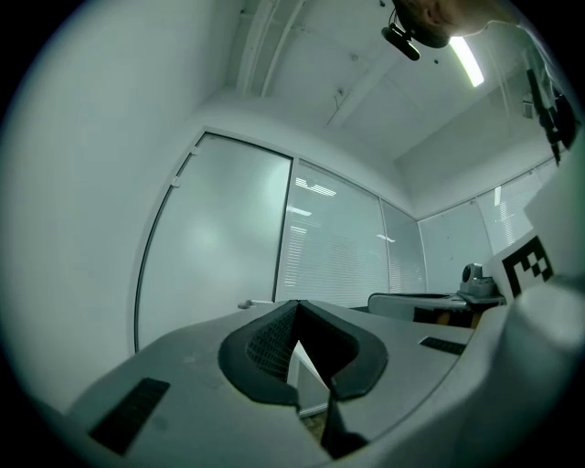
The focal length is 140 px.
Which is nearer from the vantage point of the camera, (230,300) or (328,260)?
(230,300)

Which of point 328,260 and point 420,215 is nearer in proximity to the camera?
point 328,260

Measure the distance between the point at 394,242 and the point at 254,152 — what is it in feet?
6.473

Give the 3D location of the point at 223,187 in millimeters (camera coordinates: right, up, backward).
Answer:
(-543, 345, -959)

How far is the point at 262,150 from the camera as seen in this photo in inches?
47.07

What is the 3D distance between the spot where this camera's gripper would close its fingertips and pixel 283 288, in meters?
0.873

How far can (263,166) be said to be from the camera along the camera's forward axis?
3.770ft

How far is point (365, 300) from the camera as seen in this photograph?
118.3 centimetres

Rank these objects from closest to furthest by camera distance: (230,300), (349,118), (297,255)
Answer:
(230,300) → (297,255) → (349,118)

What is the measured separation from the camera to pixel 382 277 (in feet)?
4.456

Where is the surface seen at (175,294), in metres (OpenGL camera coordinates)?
(-0.727, -0.379, -0.651)

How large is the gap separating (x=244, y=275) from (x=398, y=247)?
1.929 meters

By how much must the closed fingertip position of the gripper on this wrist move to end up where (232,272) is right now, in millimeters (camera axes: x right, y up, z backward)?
(-409, -204, -722)

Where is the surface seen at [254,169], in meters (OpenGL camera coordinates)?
(-0.346, 0.548, -1.105)

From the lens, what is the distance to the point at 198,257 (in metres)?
0.772

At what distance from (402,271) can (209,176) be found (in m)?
2.394

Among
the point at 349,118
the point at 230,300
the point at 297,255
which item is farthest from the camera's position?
the point at 349,118

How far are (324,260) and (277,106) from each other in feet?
6.718

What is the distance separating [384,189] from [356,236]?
1.150m

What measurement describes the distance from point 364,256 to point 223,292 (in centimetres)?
128.9

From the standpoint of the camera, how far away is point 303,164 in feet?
4.368

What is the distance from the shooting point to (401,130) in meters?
1.847

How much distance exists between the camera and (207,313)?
0.697 m

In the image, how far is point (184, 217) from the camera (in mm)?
794

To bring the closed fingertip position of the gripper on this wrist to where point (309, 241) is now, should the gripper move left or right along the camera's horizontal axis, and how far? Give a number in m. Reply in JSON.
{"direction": "right", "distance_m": 0.111}

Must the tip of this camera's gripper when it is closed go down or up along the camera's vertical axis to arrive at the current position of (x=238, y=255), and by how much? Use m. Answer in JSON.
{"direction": "down", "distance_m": 0.096}
